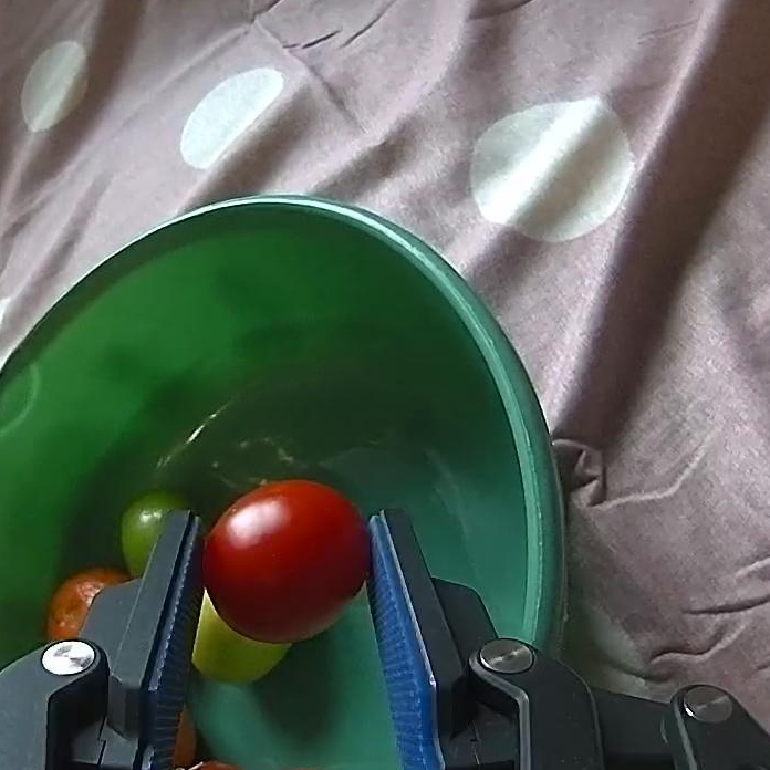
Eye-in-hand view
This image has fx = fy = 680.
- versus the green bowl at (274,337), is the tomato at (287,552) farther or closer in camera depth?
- closer
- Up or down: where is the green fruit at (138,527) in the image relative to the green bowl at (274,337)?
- down
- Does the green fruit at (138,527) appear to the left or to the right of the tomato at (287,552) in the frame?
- left
